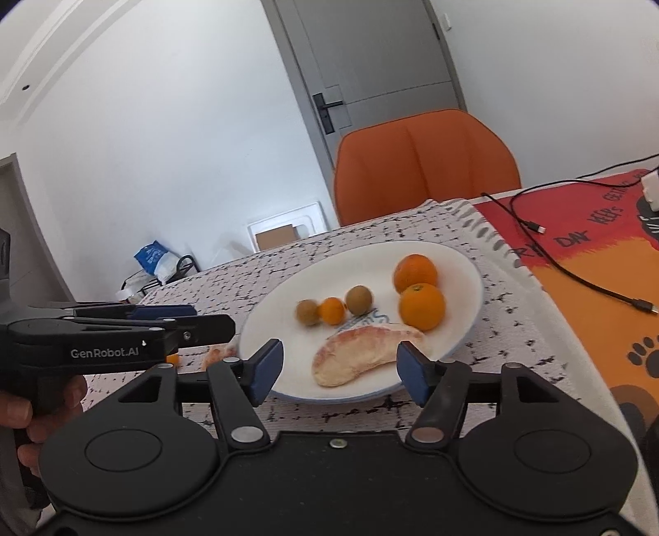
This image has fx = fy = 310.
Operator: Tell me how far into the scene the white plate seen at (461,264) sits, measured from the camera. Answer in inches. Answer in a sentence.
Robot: The z-distance from the camera to the white plate seen at (461,264) is 9.5 in.
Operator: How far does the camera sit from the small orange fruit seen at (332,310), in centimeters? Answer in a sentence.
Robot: From the viewpoint of this photo, the small orange fruit seen at (332,310) is 26.9 cm away.
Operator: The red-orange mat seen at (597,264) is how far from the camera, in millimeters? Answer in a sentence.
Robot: From the lens, the red-orange mat seen at (597,264) is about 228 mm away.
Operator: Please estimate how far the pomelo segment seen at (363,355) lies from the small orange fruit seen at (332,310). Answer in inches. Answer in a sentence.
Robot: The estimated distance from the small orange fruit seen at (332,310) to the pomelo segment seen at (363,355) is 2.6 in.
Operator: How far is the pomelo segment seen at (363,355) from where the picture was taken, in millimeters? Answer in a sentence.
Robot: From the lens, the pomelo segment seen at (363,355) is about 213 mm away.
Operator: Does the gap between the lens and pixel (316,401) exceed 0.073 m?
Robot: yes
